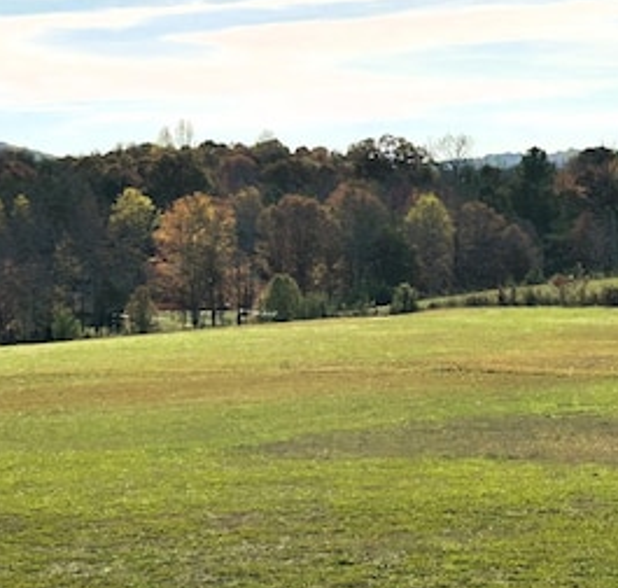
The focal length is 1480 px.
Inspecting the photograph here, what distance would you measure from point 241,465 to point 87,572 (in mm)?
10695

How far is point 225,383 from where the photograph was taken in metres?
50.8

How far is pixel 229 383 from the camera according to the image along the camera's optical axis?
50.8m

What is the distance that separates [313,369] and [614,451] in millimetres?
24699

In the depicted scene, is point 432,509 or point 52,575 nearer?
point 52,575

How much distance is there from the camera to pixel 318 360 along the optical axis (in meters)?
59.8

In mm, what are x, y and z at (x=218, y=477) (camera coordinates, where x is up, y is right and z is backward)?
(-3502, -1750, -28503)

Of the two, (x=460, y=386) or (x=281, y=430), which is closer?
(x=281, y=430)

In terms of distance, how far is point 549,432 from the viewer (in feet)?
116

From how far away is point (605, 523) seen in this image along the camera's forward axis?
2265 cm

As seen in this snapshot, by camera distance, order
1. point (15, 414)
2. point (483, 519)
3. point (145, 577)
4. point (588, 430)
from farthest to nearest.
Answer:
point (15, 414)
point (588, 430)
point (483, 519)
point (145, 577)

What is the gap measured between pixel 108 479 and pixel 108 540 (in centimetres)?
659

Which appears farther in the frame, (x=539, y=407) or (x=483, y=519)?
(x=539, y=407)

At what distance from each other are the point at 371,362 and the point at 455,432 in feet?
71.8

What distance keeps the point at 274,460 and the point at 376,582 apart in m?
12.4

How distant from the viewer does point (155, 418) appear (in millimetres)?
39922

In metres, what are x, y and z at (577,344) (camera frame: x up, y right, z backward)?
(-2.17, 11.69, -65.17)

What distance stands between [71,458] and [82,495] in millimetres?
5533

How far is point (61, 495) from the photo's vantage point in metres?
26.3

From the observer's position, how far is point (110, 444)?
3443 cm

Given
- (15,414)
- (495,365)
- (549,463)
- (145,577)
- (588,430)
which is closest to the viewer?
(145,577)

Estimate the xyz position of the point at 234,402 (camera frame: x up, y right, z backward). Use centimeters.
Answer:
(-320, -221, -4383)

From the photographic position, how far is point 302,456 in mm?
31638
